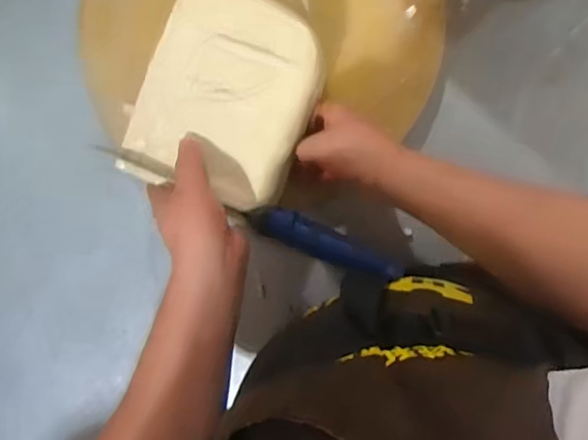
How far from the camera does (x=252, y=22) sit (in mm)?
476

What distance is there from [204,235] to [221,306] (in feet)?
0.189

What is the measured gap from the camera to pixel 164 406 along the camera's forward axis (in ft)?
1.321

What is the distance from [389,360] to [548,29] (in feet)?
1.339

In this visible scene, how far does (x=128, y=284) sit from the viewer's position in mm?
684

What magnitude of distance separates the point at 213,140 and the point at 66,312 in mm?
320

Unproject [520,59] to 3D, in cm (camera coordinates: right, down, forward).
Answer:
(24.1, -17.1, 53.2)

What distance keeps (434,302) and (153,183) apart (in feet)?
0.911

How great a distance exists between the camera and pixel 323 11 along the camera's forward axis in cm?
53.0

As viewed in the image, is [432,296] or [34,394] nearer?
[432,296]

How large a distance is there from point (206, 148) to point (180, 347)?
0.174 metres

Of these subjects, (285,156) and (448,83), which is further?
(448,83)

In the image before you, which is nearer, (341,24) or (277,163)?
(277,163)

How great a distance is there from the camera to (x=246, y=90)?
480 mm

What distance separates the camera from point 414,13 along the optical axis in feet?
1.704

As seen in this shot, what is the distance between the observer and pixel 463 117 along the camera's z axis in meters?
0.544

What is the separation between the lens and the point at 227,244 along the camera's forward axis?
0.439 m

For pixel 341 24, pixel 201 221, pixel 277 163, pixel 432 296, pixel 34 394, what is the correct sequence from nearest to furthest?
1. pixel 432 296
2. pixel 201 221
3. pixel 277 163
4. pixel 341 24
5. pixel 34 394

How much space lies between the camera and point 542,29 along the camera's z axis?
0.523 meters

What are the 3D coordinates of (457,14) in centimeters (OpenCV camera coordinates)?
(17.7, -22.3, 54.4)

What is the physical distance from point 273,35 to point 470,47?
22.2 cm

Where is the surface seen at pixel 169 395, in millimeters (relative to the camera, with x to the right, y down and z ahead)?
(-90, 128, 405)

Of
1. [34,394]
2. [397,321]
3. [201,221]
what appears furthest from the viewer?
[34,394]
